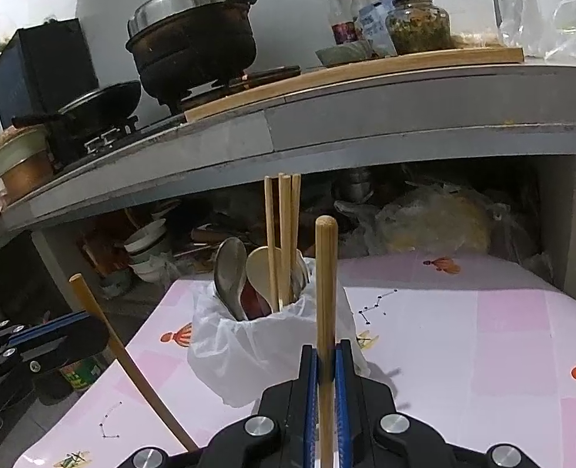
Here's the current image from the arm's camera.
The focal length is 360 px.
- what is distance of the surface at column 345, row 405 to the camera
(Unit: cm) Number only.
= 8.2
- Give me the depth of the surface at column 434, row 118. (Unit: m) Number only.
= 0.353
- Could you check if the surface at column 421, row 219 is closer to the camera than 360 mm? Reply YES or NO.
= NO
